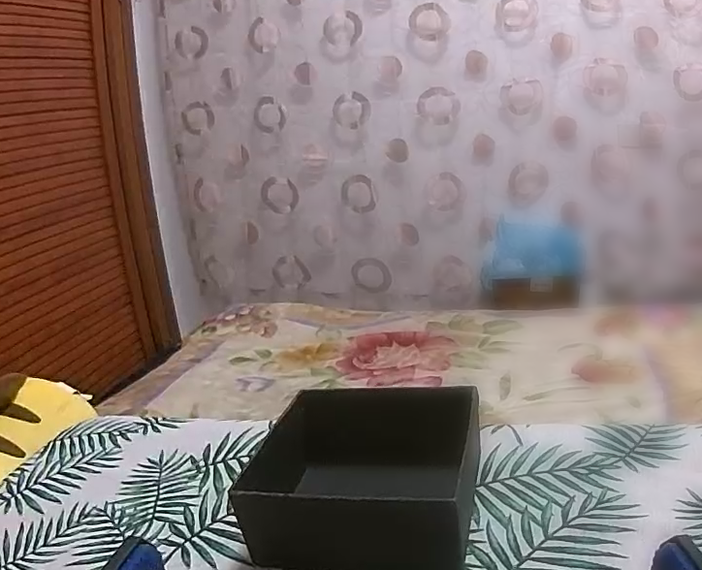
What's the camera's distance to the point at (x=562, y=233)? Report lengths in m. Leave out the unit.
2.07
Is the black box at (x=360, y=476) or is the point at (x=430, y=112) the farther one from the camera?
point at (x=430, y=112)
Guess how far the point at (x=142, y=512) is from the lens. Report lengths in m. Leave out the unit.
0.40
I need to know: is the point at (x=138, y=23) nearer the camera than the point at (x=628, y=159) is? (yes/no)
no
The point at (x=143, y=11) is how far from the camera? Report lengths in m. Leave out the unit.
2.27
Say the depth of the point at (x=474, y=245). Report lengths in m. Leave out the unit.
2.22
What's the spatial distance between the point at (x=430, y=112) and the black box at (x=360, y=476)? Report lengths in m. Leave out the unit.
1.92
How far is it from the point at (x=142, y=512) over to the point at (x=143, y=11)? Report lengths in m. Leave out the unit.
2.43
